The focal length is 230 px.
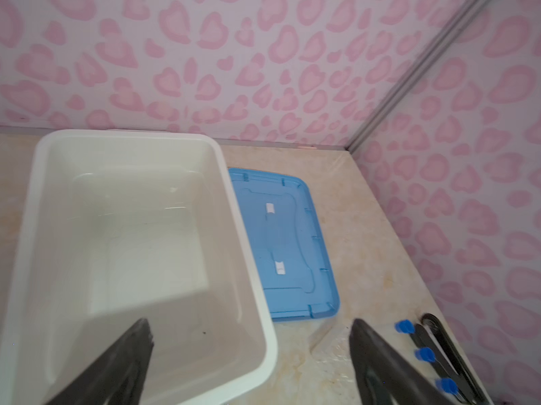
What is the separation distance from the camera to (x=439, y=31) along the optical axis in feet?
2.025

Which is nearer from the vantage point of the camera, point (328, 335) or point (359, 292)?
point (328, 335)

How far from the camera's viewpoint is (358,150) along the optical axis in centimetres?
87.3

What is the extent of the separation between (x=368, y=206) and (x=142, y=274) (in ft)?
2.062

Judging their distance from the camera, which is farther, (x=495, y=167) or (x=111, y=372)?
(x=495, y=167)

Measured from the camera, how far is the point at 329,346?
45.2cm

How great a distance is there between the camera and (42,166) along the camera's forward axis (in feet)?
0.782

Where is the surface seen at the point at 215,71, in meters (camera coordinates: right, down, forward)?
(-0.124, -0.273, 0.493)

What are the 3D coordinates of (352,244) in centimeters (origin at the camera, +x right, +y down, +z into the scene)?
(20.7, 10.1, 61.4)

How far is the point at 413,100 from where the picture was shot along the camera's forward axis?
0.706m

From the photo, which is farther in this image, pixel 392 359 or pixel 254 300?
pixel 254 300

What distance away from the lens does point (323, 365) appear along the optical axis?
1.410 ft

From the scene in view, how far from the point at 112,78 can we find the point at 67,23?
97mm

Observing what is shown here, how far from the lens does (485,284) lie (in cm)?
59.4

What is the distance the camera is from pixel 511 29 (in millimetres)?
535

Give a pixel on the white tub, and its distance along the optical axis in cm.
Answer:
(240, 224), 30.7 cm

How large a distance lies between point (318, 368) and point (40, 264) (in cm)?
44.5

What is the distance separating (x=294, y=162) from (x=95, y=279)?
1.811 feet
